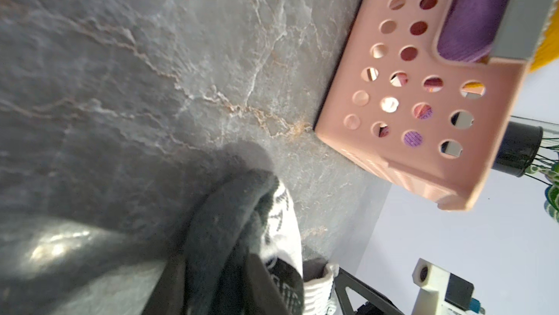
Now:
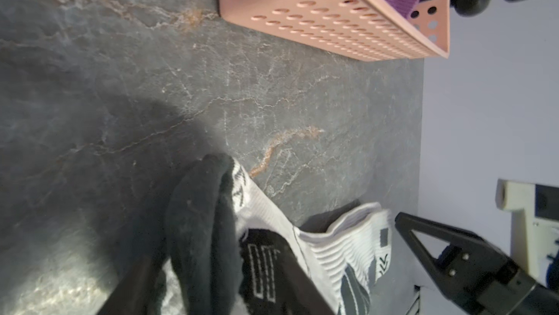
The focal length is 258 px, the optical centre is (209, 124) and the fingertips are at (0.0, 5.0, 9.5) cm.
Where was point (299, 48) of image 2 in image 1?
[342, 159]
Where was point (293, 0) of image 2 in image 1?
[399, 173]
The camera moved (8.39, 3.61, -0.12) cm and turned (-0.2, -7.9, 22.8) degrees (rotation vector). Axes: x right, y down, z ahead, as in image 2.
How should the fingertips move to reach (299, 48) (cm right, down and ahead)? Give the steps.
Match in image 1: (342, 159)
Lens distortion: small
With the camera's turn undone = (342, 159) rotated by (0.2, 7.9, -22.8) degrees = (393, 95)
Shift in x = 393 − 299 = 94 px
Pixels from centre = 393 − 209 = 184 px
Depth = (focal length × move right − pixels from centre × move ahead) / shift = (258 × 8.39 − 184 × (-0.12)) / 94 = (2164.62 − (-22.08)) / 94 = 2186.7 / 94 = 23.3 cm
Right of the camera ≈ 8.1 cm
Down from the camera ≈ -6.3 cm
From the fingertips = (right, down, depth) − fingertips = (8.1, -6.3, 23.3) − (0.0, 5.0, 9.5) = (8.1, -11.3, 13.8) cm
Between the fingers? no
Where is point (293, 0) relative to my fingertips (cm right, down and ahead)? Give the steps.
Match in image 1: (399, 173)
Lens distortion: small
With the camera's turn undone = (399, 173) rotated by (0.2, 7.9, -22.8) degrees = (465, 83)
Shift in x = 465 − 293 = 172 px
Pixels from centre = 465 − 209 = 256 px
Depth = (focal length × move right − pixels from centre × move ahead) / shift = (258 × 8.39 − 256 × (-0.12)) / 172 = (2164.62 − (-30.72)) / 172 = 2195.34 / 172 = 12.8 cm
Right of the camera ≈ 4.1 cm
Down from the camera ≈ -5.7 cm
From the fingertips = (right, down, depth) − fingertips = (4.1, -5.7, 12.8) − (0.0, 5.0, 9.5) = (4.1, -10.7, 3.3) cm
Between the fingers? no
